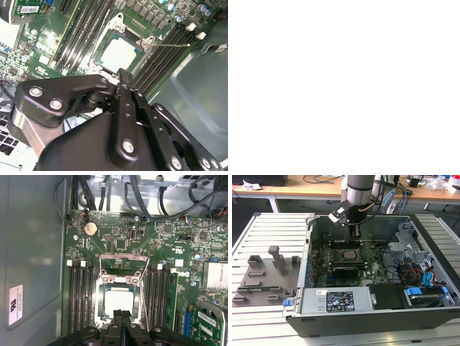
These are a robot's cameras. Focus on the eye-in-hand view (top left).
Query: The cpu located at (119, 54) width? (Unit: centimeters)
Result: 4.5 centimeters
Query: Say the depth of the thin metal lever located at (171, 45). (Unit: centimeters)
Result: 20.8 centimeters
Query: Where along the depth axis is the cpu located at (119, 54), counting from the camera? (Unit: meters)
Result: 0.212 meters
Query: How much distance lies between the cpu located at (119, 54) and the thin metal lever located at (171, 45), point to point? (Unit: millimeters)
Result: 78 millimeters
